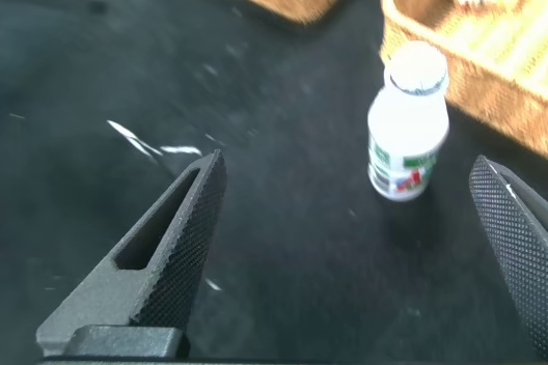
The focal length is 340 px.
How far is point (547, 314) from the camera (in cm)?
8.2
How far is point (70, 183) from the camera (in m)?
0.356
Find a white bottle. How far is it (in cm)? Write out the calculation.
Position in the image: (409, 119)
Opposite edges: (368, 121), (447, 121)
Span in the image = 447 - 368 = 79 px
Physical span ~ 4.9 cm
Depth = focal length * physical span / span in the image = 340 * 4.9 / 79 = 21.1 cm
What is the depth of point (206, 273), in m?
0.301
